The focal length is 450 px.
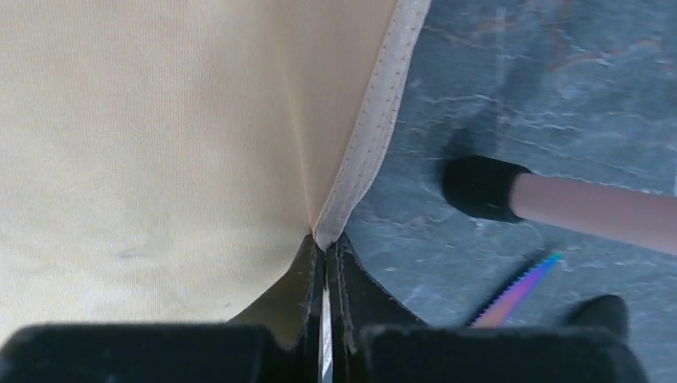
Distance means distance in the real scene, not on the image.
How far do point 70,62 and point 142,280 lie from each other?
0.237ft

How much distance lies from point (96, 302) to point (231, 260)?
0.045m

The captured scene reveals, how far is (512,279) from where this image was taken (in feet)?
0.658

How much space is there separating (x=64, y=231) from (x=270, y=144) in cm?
6.4

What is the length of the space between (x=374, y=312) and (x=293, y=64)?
69 mm

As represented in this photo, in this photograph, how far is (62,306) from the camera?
14.2 centimetres

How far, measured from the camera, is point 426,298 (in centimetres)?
19.1

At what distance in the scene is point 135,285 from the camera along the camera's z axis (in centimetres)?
14.5

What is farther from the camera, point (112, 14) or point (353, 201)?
point (353, 201)

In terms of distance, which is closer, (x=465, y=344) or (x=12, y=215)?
(x=465, y=344)

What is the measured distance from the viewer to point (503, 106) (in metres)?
0.147

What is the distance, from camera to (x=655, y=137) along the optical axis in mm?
175

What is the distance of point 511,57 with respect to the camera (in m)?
0.137

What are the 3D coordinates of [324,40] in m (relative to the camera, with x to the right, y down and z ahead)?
(-0.004, -0.039, 0.118)

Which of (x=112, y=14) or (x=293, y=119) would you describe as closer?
(x=112, y=14)

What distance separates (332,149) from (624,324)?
0.200m

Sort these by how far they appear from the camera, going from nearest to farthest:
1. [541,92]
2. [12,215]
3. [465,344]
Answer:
[465,344] < [12,215] < [541,92]

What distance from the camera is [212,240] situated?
14.3 centimetres

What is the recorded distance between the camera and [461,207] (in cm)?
14.7

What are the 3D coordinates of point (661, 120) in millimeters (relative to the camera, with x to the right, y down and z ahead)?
(122, -27, 171)

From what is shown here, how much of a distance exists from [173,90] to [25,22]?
0.034m

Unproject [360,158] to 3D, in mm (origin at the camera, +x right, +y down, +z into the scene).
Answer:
(6, -10, 134)

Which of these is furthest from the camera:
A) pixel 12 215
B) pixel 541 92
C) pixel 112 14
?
pixel 541 92
